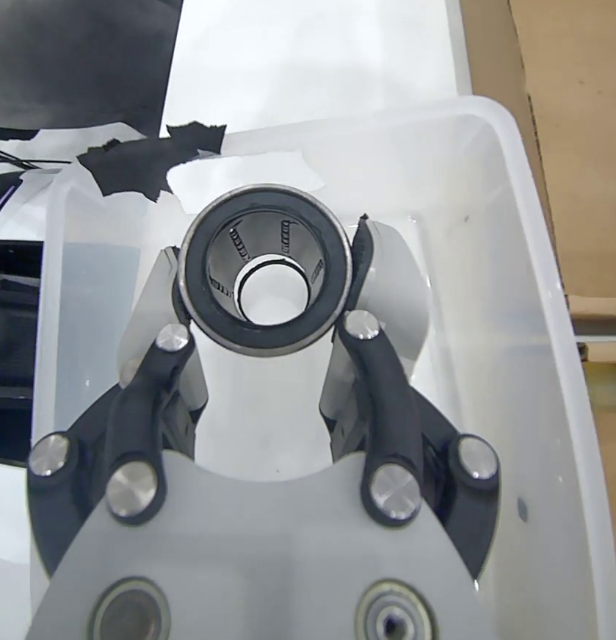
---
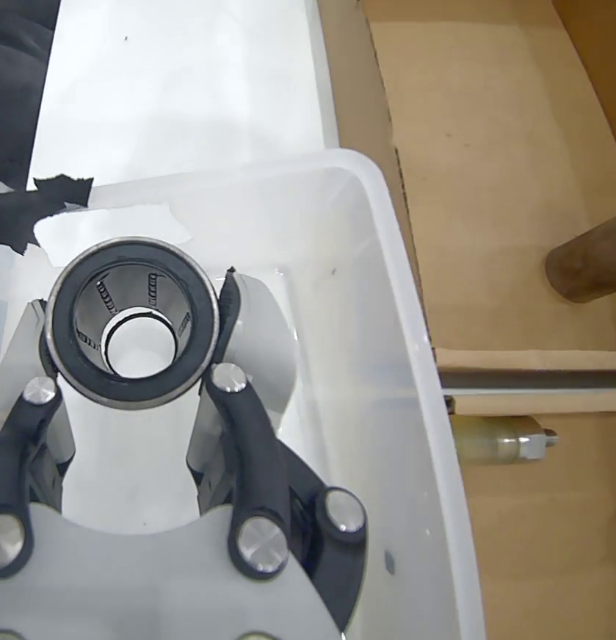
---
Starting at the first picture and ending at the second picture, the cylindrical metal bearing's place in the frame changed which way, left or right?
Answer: Left.
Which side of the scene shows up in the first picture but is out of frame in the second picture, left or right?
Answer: Left.
